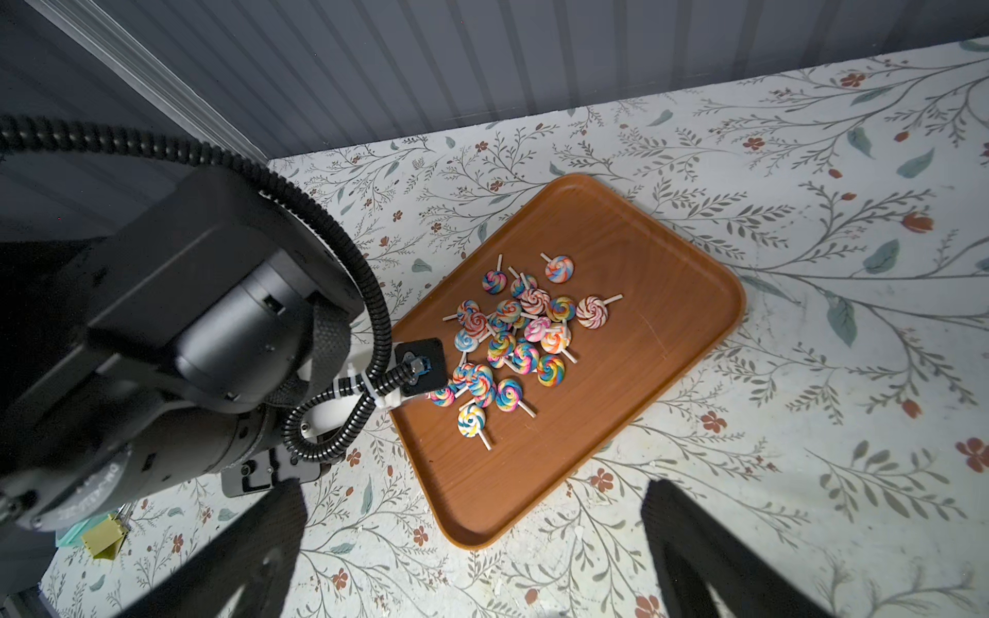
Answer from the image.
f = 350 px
The brown tray at (681,307) sits 259 mm from the gripper's fingertips.
